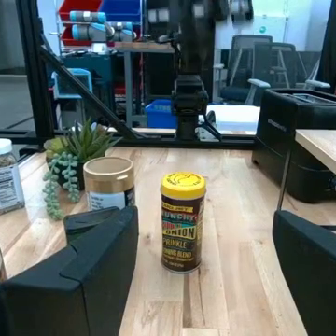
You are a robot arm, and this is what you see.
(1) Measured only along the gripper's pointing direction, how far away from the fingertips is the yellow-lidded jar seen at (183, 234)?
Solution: roughly 18.9 centimetres
